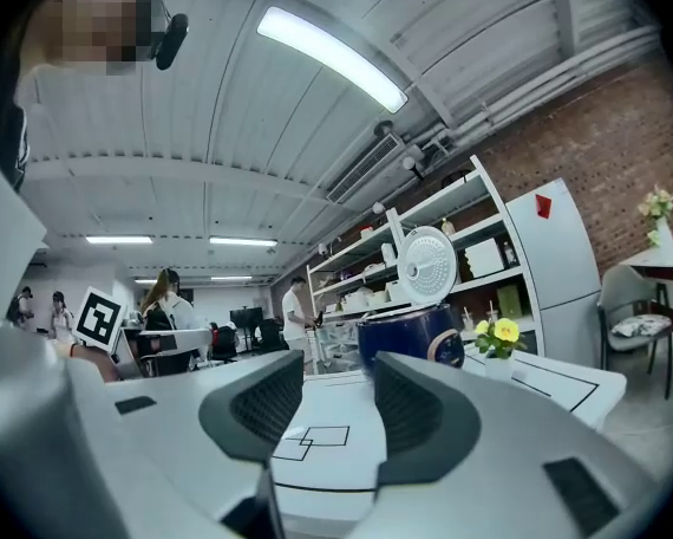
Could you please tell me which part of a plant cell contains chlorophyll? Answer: The chloroplast
Estimate the camera's range to the cooker at <409, 333>. Answer: approx. 1.2 feet
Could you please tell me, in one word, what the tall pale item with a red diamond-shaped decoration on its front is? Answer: Refrigerator
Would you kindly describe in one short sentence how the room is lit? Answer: The room is lit by bright white ceiling lights.
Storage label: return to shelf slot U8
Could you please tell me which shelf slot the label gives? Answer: Slot U8
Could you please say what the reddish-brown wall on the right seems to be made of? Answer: Brick
